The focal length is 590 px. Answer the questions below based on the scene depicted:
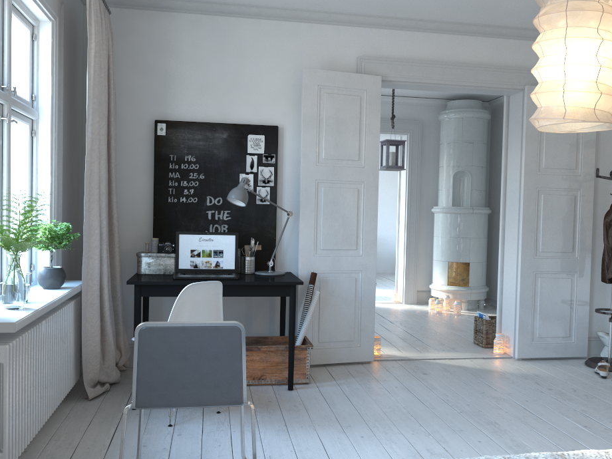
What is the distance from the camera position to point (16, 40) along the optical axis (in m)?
3.33

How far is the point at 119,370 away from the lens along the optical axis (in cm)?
433

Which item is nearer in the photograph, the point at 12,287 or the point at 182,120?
the point at 12,287

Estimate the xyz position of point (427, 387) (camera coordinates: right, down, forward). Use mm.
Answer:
(869, 1130, 4206)

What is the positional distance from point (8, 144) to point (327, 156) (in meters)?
2.33

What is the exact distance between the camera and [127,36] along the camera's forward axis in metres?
4.52

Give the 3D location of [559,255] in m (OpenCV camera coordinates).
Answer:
(2.19, 0.22, 5.07)

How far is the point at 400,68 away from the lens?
4.83m

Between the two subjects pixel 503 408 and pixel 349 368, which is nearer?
pixel 503 408

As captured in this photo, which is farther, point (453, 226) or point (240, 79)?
point (453, 226)

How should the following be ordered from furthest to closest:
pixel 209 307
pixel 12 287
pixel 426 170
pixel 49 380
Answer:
pixel 426 170 → pixel 209 307 → pixel 49 380 → pixel 12 287

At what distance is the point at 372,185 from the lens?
4784 millimetres

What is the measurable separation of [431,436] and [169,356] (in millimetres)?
1693

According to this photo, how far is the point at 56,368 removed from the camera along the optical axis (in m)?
3.29

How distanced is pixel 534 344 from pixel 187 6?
3977 mm

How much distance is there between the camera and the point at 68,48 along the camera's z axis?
4.01 m

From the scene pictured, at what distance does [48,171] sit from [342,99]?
7.36ft

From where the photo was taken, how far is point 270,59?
15.4ft

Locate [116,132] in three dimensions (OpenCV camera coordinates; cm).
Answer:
(-142, -73, 443)

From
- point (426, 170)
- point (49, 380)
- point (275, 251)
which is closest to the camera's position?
point (49, 380)

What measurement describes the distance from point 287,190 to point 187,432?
213 cm

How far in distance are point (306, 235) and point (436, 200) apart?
3.98 metres

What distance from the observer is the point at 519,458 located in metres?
1.56
